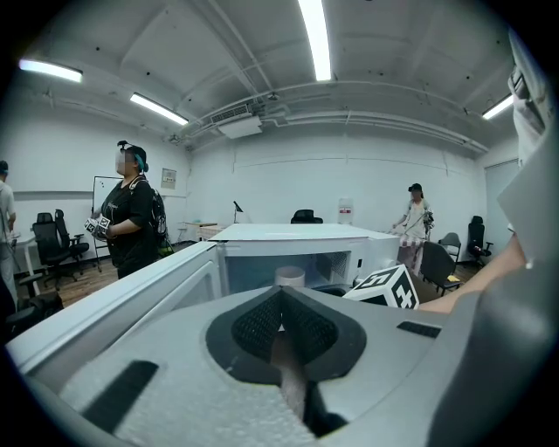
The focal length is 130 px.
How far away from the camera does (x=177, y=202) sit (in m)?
3.231

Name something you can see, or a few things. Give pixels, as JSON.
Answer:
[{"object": "cup", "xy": [289, 277]}]

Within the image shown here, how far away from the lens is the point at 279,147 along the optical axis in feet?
8.765

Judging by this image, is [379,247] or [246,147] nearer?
[379,247]

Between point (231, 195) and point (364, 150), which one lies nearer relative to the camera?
point (364, 150)

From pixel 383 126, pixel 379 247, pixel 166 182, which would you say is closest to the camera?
pixel 379 247

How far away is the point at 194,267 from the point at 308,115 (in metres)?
2.668

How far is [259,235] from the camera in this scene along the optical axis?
11.60 inches

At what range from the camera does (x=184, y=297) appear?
0.125m

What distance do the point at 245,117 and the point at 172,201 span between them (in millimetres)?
2906

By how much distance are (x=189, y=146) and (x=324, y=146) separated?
387.9cm

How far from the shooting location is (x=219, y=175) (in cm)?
316.2

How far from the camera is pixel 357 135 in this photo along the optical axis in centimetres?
217.2

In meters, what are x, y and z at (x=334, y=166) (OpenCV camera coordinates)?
(1.085, -1.104, 2.376)

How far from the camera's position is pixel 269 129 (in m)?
2.710

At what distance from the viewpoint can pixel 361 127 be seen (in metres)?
2.127

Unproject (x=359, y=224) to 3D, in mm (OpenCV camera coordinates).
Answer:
(1524, 51, 2306)

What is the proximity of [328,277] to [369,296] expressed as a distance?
276 millimetres
